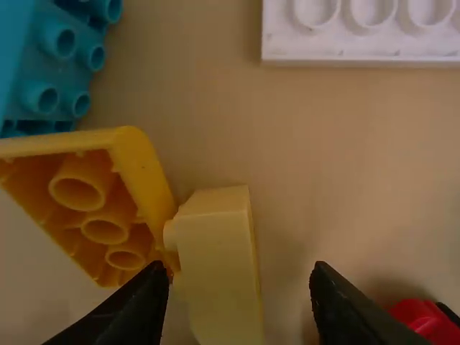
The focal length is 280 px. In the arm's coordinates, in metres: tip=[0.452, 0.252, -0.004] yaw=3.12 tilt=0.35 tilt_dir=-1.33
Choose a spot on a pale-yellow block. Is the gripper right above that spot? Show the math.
Pale-yellow block: pixel (219, 273)
Going straight down, the gripper lands at: (237, 277)
Gap right in the picture ≈ -0.004 m
Gap up in the picture ≈ 0.008 m
Picture right, in the arm's axes = (cos(yaw), sin(yaw)) = (cos(3.12), sin(3.12)) = (-1.000, 0.022)
Picture up, in the arm's axes = (-sin(yaw), cos(yaw)) = (-0.022, -1.000)
Move = gap right · picture right + gap up · picture up = -0.004 · (-1.000, 0.022) + 0.008 · (-0.022, -1.000) = (0.004, -0.008) m
Goal = tip + move = (0.452, 0.252) + (0.004, -0.008) = (0.456, 0.244) m
Distance to move = √(0.004² + (-0.008)²) = 0.009 m
Lined up (within 0.02 m)? 0.009 < 0.02, so yes
